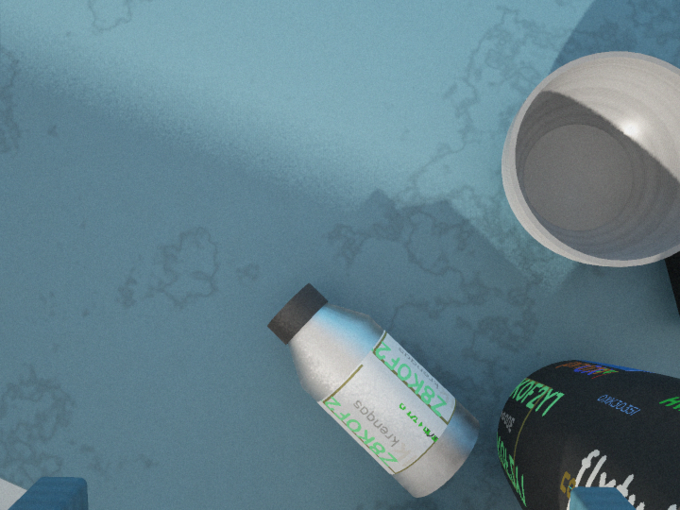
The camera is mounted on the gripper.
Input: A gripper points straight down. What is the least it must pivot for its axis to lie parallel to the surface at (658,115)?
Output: about 24°
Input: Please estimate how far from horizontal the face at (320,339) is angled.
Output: about 28°
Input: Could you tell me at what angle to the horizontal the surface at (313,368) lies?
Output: about 38°
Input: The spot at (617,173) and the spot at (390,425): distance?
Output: about 179 millimetres
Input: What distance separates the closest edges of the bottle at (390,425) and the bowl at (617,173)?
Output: about 82 millimetres
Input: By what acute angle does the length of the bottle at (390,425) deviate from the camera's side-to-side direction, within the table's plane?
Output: about 44°
